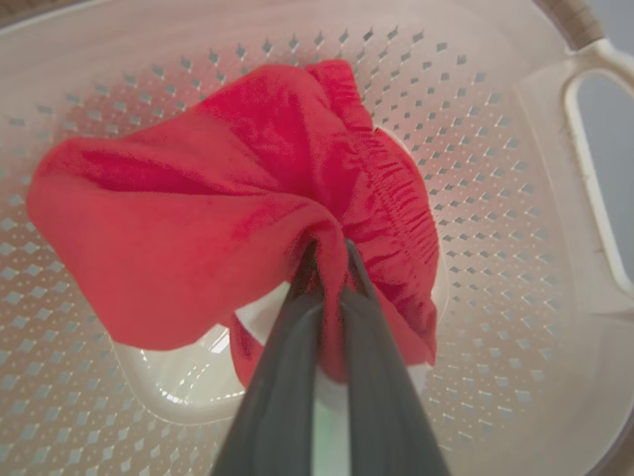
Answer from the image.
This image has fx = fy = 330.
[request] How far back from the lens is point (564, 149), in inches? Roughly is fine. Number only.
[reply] 6
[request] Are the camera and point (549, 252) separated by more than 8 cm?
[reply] Yes
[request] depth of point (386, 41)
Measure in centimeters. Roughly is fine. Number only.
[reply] 16
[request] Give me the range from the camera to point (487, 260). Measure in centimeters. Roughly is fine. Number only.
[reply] 22
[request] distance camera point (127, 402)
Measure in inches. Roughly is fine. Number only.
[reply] 8
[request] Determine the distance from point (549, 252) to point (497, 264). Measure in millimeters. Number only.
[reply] 41
